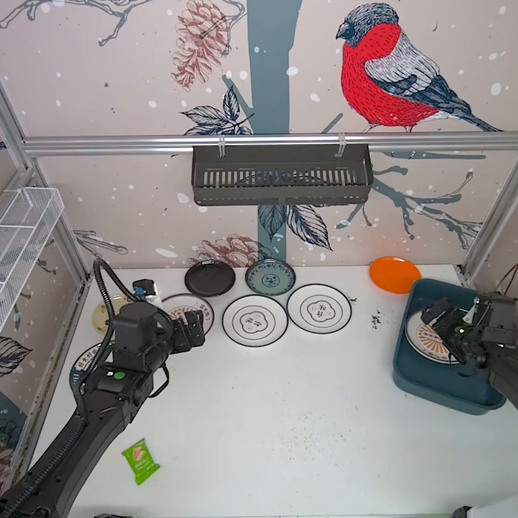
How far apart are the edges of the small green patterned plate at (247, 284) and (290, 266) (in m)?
0.144
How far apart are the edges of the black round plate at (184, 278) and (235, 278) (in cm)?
14.9
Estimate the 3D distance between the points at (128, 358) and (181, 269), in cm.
64.4
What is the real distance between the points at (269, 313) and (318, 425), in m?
0.338
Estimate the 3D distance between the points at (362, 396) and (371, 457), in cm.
14.0
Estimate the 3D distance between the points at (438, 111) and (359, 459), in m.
0.795
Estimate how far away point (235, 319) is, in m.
1.104
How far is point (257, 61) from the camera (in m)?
0.842
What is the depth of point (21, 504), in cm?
41.6
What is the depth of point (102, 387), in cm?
57.1
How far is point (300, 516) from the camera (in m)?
0.809
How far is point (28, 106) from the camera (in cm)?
89.3
